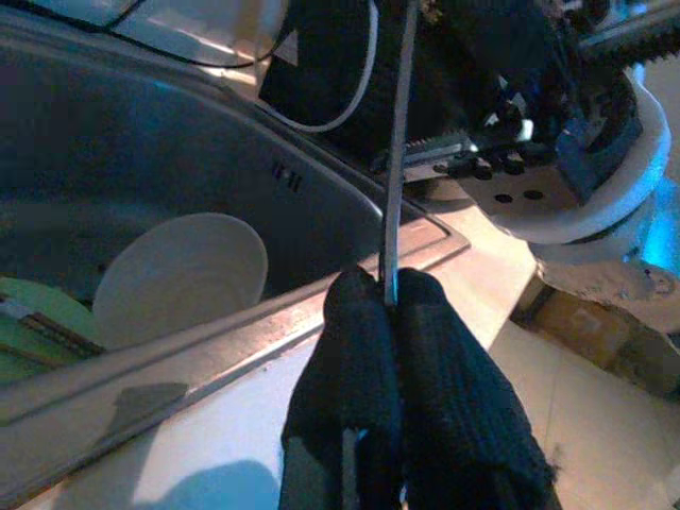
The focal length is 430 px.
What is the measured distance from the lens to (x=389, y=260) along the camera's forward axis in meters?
0.089

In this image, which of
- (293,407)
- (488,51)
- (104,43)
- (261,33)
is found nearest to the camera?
(293,407)

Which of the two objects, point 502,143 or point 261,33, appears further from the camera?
point 261,33

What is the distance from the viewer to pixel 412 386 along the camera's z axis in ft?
0.213

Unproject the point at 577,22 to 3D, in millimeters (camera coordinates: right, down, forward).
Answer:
(69, -70, 124)

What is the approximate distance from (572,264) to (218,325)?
0.503 ft

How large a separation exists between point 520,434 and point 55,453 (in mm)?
125

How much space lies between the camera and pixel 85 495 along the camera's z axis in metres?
0.115

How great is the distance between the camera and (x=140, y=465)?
5.05 inches

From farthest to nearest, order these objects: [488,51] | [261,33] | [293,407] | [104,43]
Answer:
1. [261,33]
2. [104,43]
3. [488,51]
4. [293,407]

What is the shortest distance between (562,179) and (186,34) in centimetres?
61.7

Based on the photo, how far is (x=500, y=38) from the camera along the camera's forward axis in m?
0.101

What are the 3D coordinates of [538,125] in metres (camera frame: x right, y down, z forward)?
(0.054, -0.037, 0.118)

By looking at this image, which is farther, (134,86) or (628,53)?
(134,86)

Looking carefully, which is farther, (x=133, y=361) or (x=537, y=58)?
(x=133, y=361)

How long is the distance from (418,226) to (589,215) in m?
0.282

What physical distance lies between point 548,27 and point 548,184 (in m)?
0.043

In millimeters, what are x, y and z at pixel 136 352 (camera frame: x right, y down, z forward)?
(-78, 35, 159)

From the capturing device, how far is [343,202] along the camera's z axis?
46.9 centimetres

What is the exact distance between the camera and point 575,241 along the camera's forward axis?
166 mm

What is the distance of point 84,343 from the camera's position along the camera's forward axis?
373 mm

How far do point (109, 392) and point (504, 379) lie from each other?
0.422 feet

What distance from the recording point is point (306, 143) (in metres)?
0.504
